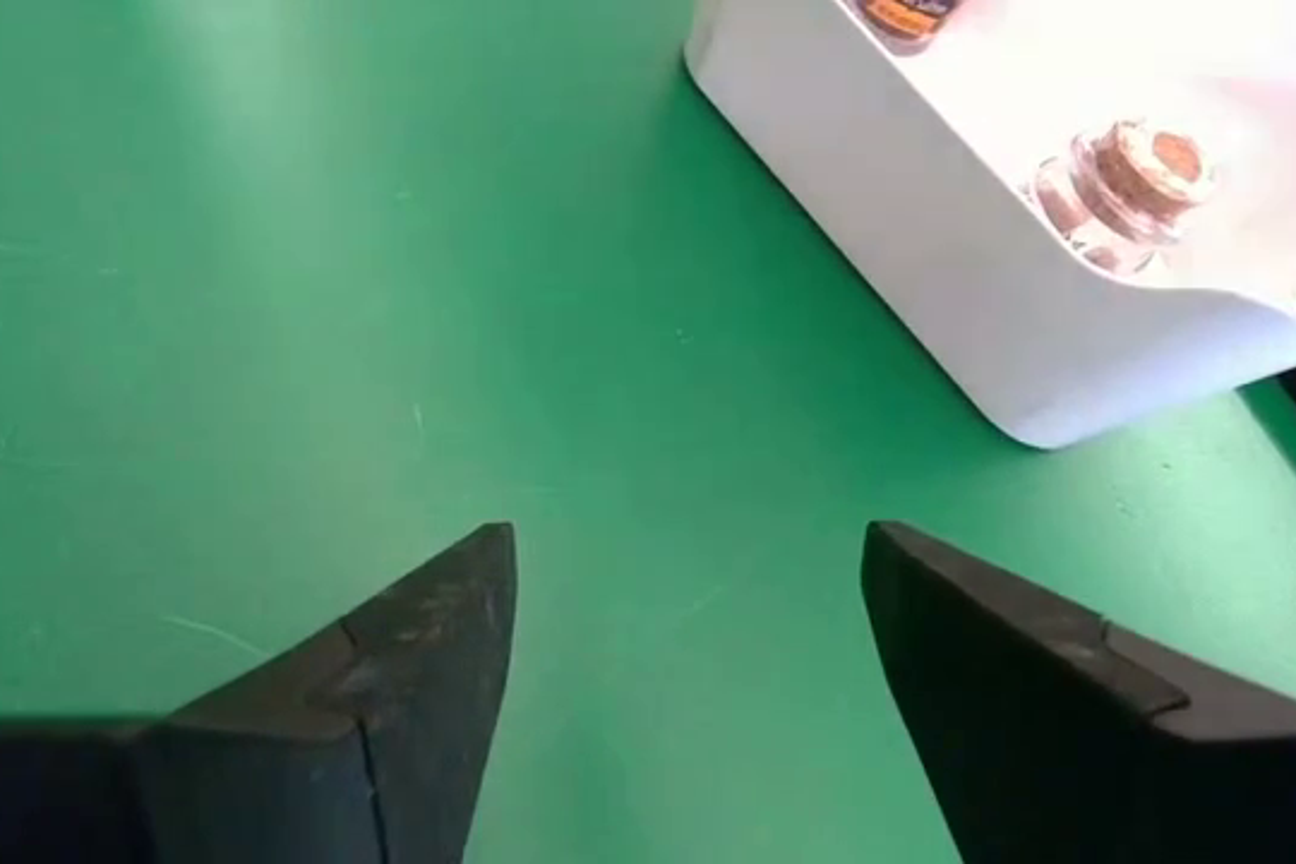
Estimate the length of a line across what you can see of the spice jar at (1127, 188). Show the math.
True span: about 3.5 cm
Endpoints: (1086, 135), (1170, 243)
Span in pixels = sqrt((1170 - 1086)^2 + (243 - 135)^2) = 137 px
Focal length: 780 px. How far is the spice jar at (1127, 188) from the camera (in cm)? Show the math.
Distance from the camera = focal length * true span / span in pixels = 780 * 3.5 / 137 = 19.9 cm
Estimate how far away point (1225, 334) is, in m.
0.17
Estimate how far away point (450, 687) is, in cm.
7.5
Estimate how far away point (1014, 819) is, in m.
0.07
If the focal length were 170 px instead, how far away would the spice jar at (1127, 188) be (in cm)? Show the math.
Distance from the camera = focal length * true span / span in pixels = 170 * 3.5 / 137 = 4.3 cm
